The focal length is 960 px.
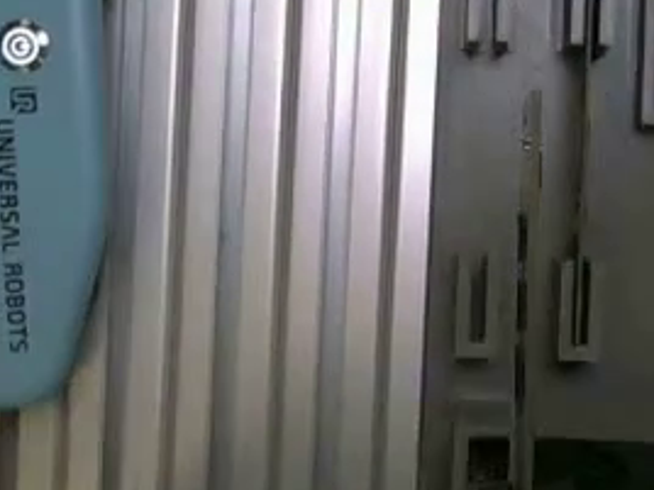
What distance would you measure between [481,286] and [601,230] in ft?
0.164

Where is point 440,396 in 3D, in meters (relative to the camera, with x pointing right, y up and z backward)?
(0.043, -0.056, -0.358)

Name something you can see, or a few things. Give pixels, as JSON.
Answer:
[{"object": "ram", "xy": [523, 281]}]

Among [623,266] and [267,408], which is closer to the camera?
[623,266]

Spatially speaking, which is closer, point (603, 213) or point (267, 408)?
point (603, 213)

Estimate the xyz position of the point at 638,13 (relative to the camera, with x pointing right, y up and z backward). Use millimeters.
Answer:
(114, 85, -340)

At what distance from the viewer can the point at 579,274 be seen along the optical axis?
0.329 m

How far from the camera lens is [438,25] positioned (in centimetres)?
35.6

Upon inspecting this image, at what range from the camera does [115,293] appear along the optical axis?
374 mm

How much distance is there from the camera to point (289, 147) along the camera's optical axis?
0.367 meters

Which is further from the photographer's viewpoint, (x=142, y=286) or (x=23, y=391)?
(x=142, y=286)

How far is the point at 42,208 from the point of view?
1.110 feet

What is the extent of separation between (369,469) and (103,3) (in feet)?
0.663

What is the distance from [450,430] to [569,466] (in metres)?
0.063

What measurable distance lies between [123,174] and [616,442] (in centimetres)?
20.6

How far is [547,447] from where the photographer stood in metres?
0.323

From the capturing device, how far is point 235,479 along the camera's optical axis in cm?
37.2

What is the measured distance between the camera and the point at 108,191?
0.343m
